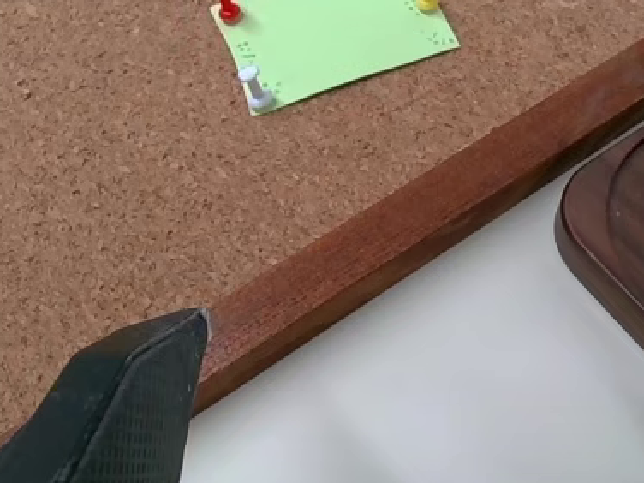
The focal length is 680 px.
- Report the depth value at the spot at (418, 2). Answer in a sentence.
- Relative to the camera, the spot at (418, 2) sits at a depth of 227 millimetres.
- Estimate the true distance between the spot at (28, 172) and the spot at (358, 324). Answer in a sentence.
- Measured in 3D, the distance from the spot at (28, 172) to the spot at (358, 324) is 111 millimetres.
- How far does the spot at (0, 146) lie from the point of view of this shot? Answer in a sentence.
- The spot at (0, 146) sits 218 millimetres from the camera.
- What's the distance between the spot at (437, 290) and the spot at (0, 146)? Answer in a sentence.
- The straight-line distance between the spot at (437, 290) and the spot at (0, 146) is 142 millimetres.
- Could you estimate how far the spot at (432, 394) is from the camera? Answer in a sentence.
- The image puts the spot at (432, 394) at a depth of 173 millimetres.
